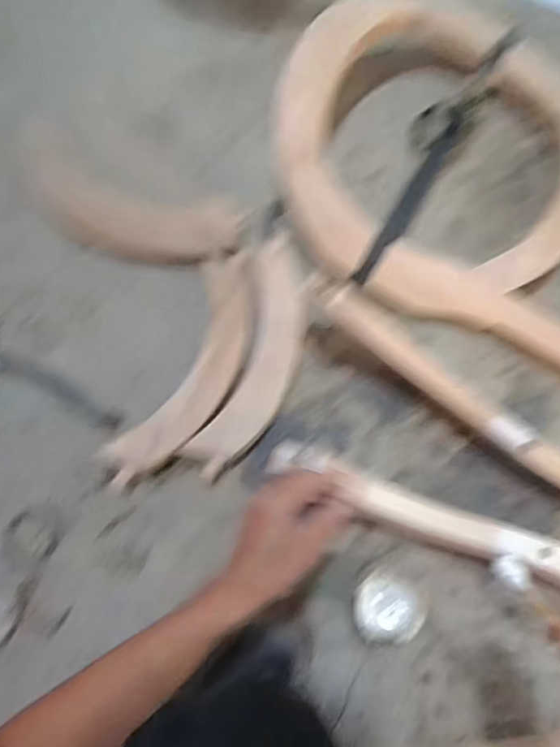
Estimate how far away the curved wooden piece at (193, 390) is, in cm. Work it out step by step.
Edge pixels: (246, 255), (114, 489)
Actual size ≈ 35.7 cm
Size in the image = √((246 − 114)² + (489 − 255)²) = 269 px
Focal length ≈ 480 px
Distance = focal length × actual size ÷ size in the image = 480 × 35.7 ÷ 269 = 63.7 cm
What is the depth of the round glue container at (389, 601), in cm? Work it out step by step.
Edge pixels: (383, 567), (383, 644)
Actual size ≈ 9.3 cm
Size in the image = 644 − 567 = 77 px
Distance = focal length × actual size ÷ size in the image = 480 × 9.3 ÷ 77 = 58.0 cm
